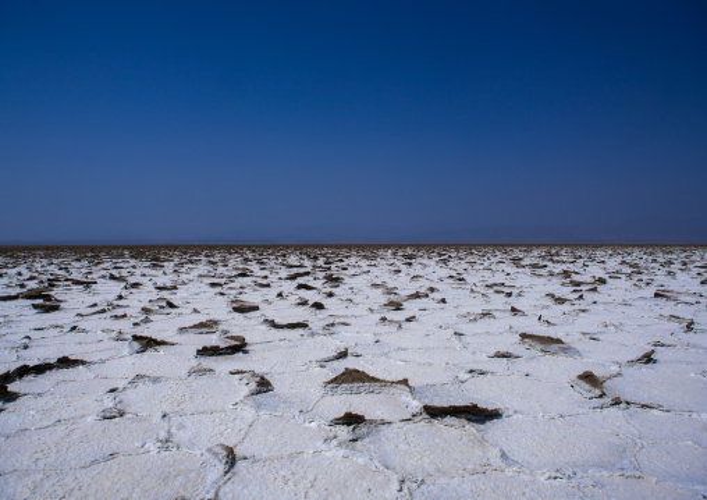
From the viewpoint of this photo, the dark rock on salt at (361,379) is 2.29 m away.
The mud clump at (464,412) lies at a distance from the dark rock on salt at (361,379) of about 0.52 m.
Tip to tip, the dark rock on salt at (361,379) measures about 0.38 m.
